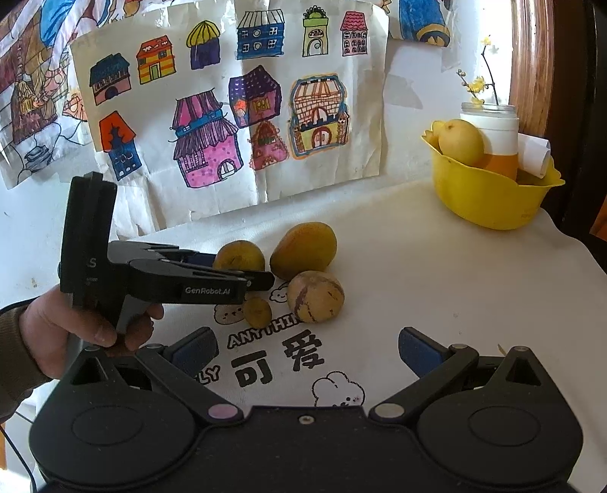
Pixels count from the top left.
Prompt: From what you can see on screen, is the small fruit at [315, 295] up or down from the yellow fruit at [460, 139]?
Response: down

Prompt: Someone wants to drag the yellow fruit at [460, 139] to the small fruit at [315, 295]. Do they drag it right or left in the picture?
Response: left

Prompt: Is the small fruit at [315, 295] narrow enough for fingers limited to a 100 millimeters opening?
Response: Yep.

